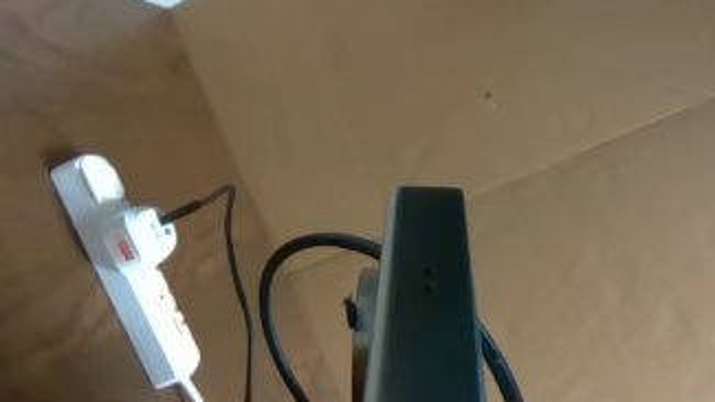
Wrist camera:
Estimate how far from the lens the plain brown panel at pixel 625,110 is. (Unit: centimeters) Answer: It's 90.4 cm away.
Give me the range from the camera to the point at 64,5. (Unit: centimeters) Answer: About 74.9 cm.
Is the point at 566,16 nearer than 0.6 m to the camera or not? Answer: No.
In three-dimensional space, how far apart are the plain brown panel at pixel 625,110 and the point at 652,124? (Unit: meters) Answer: Just about 0.038 m.
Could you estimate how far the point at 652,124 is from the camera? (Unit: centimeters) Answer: Around 89.9 cm.
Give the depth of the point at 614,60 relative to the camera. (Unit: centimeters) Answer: Estimated at 90.0 cm.
